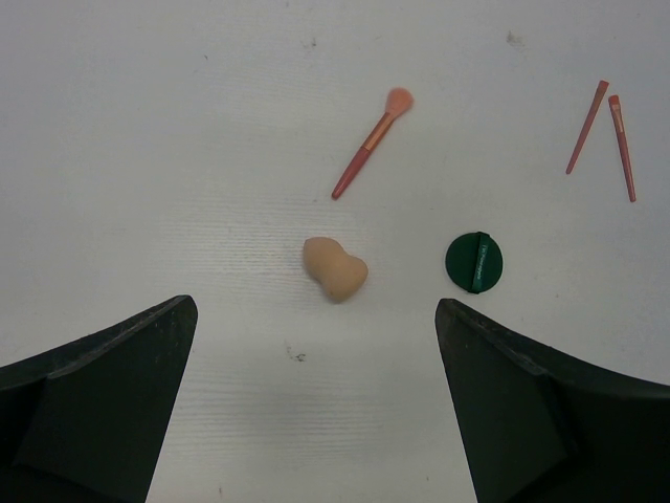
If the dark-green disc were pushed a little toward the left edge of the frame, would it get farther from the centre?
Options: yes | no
no
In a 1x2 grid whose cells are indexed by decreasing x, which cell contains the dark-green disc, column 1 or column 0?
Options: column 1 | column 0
column 0
